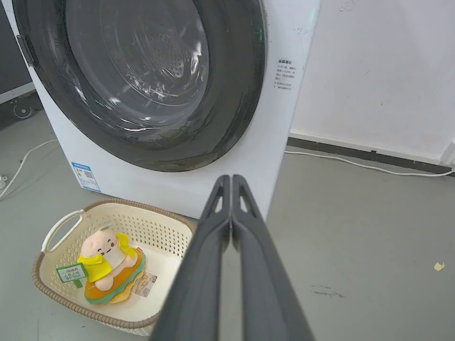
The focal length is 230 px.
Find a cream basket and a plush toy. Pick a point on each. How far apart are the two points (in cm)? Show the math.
Cream basket: pixel (158, 230), depth ≈ 58.5 cm
Plush toy: pixel (113, 262), depth ≈ 48.6 cm
Difference in the image plane ≈ 7.7 cm
Depth difference = 58.5 - 48.6 = 9.9 cm
Straight-line distance = sqrt(difference in the image plane^2 + depth difference^2) = sqrt(7.7^2 + 9.9^2) = 12.5 cm
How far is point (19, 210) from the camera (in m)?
0.72
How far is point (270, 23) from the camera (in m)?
0.34
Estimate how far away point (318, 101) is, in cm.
90.3
